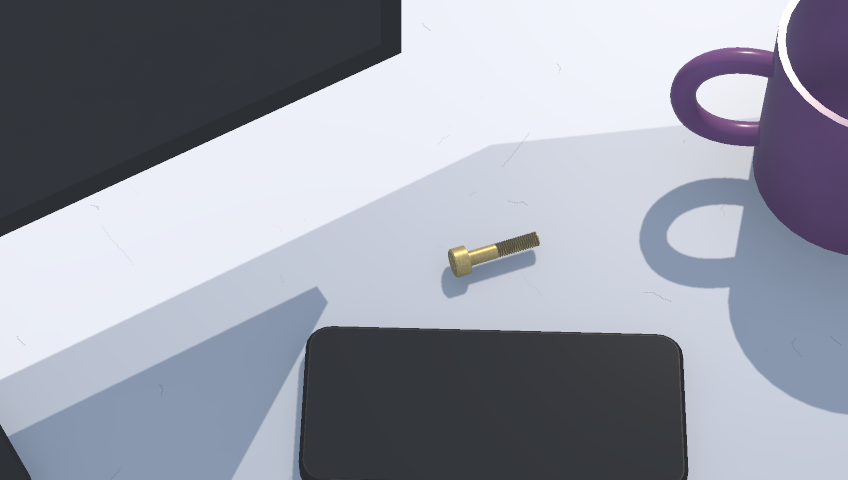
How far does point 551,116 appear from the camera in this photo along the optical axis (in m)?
0.966

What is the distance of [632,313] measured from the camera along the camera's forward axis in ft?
2.993

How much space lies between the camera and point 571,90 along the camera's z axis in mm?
974

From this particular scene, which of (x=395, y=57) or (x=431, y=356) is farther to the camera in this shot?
(x=395, y=57)

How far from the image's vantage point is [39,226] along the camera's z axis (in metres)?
0.933

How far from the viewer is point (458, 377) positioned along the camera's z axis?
2.905 feet

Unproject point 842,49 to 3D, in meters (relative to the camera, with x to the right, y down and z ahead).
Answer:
(0.167, -0.076, 0.952)

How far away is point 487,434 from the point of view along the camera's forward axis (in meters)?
0.872

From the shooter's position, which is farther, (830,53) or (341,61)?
(830,53)

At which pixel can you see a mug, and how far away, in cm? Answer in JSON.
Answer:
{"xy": [789, 118], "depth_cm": 89.3}

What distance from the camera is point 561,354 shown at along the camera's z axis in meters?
0.892

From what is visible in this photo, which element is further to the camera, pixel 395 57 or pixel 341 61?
pixel 395 57

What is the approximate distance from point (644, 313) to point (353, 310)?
0.111m

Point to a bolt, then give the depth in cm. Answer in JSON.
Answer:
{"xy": [488, 253], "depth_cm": 91.8}

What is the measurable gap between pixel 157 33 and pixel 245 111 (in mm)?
70

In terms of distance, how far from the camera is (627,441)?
0.871 m

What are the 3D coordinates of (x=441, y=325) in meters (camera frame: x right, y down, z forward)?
(0.007, 0.032, 0.908)

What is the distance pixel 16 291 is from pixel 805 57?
32.2 cm

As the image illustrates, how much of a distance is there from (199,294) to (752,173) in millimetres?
224
